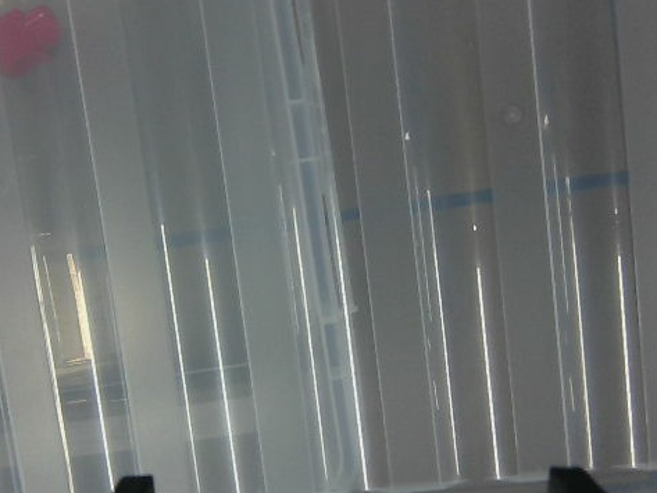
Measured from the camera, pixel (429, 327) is 49.4 centimeters away.
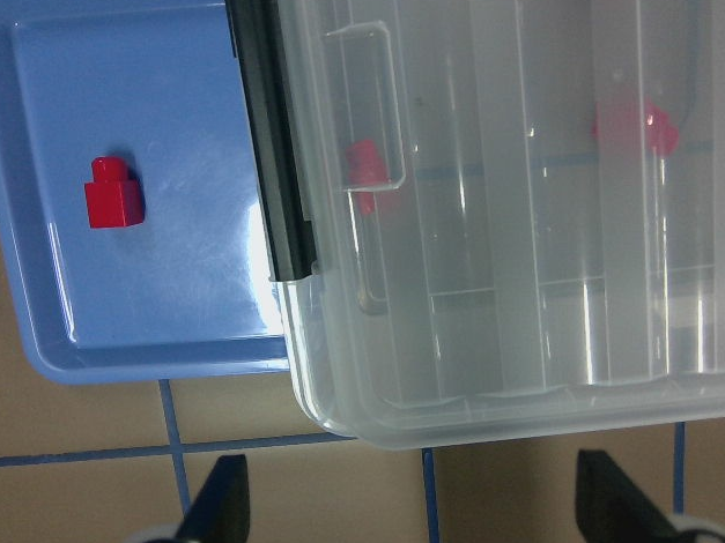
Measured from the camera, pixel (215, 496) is 11.9 centimeters away.
